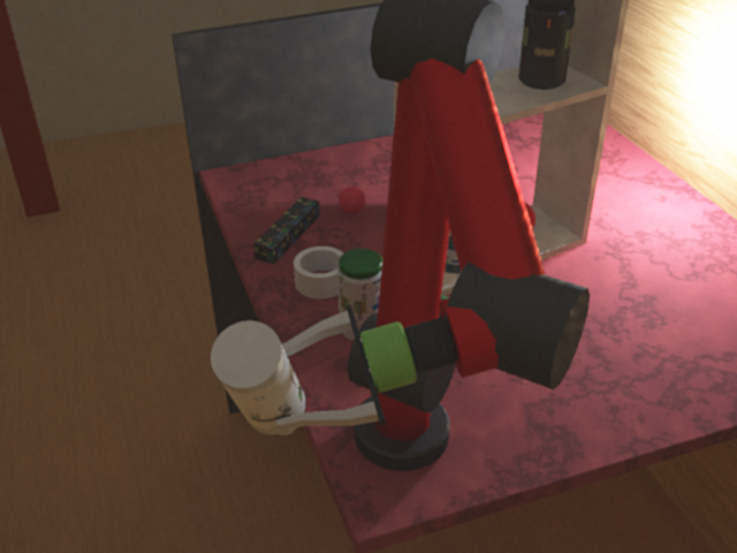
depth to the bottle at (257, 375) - 0.77 meters.
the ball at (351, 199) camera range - 1.74 meters.
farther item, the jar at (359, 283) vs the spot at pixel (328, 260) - The spot at pixel (328, 260).
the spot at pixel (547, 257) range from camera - 1.65 meters.
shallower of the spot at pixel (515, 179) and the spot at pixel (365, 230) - The spot at pixel (515, 179).
